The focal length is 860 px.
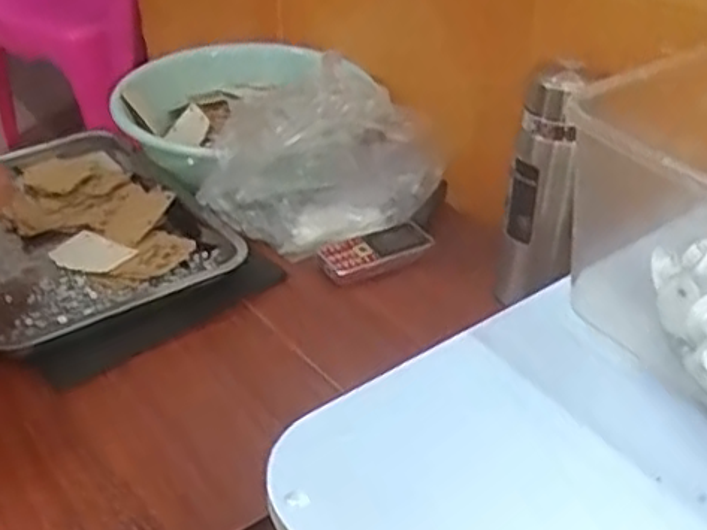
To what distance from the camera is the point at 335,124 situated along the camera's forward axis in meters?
0.878

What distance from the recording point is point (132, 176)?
102.0 cm

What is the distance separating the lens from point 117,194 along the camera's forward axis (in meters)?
0.975

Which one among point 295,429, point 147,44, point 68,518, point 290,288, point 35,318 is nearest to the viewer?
point 295,429

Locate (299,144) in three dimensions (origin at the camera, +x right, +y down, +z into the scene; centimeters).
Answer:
(-5.5, -12.3, 88.2)

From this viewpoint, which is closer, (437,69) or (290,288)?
(290,288)

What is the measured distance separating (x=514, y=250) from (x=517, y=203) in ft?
0.266

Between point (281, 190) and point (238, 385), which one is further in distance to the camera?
point (281, 190)

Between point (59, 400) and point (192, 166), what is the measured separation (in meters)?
0.336

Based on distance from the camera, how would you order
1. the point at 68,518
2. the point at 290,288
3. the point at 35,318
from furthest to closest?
the point at 290,288
the point at 35,318
the point at 68,518

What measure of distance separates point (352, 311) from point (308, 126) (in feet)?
0.635

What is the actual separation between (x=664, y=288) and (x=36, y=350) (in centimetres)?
50.7

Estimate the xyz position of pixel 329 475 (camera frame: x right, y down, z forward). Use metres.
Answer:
(-0.013, 0.112, 0.455)

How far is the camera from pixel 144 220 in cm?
92.8

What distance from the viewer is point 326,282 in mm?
893

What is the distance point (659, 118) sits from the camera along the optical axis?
648 millimetres

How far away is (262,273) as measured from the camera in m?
0.865

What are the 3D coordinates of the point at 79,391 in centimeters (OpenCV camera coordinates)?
(-24.2, 11.2, 76.1)

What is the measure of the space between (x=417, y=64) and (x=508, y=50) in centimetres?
47.3

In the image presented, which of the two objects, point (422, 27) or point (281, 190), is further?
point (422, 27)

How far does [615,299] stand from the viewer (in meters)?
0.531

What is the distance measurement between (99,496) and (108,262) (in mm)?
296

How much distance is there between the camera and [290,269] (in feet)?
2.921
